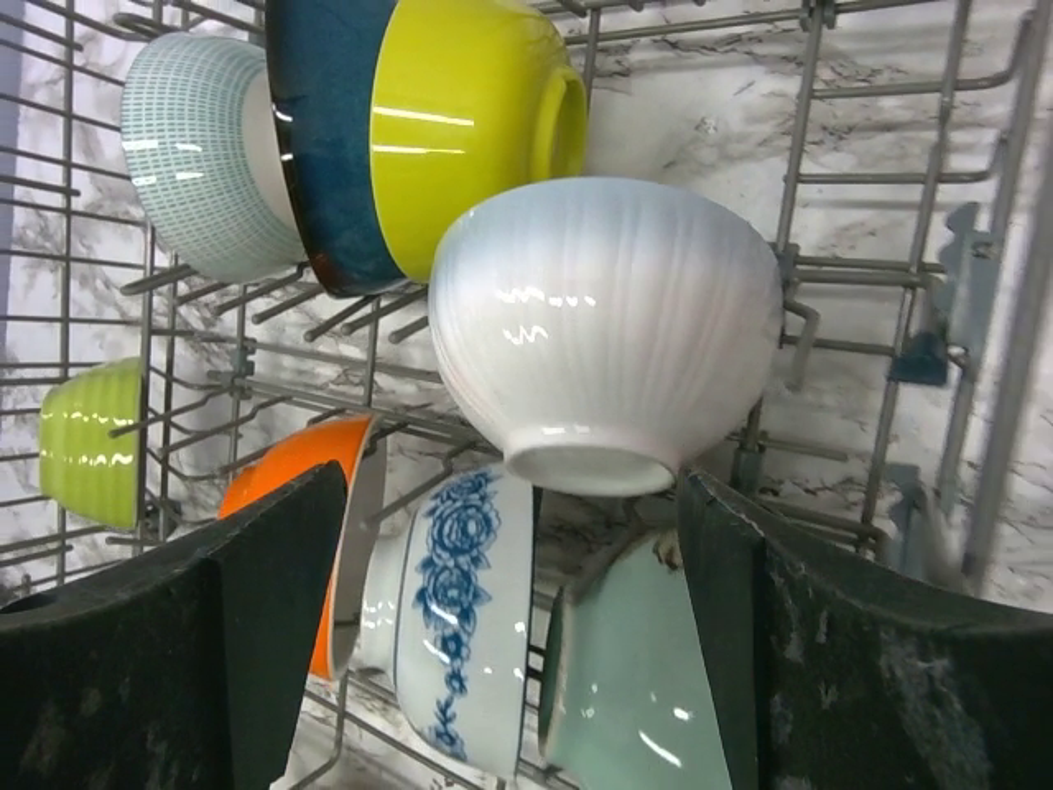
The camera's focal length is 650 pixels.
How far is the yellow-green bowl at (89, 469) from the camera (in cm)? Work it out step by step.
Physical size ~ 8.7 cm
Edges: (87, 519), (91, 370)
Size in the image = sqrt((91 - 87)**2 + (519 - 370)**2) = 149 px
Distance = focal length * physical size / size in the image = 650 * 8.7 / 149 = 38.0 cm
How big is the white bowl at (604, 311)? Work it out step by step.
Physical size ~ 10.4 cm
Edges: (433, 337), (779, 337)
Size in the image = 779 - 433 = 346 px
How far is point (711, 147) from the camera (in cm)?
28.3
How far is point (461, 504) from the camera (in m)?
0.22
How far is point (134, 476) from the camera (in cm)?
36.1
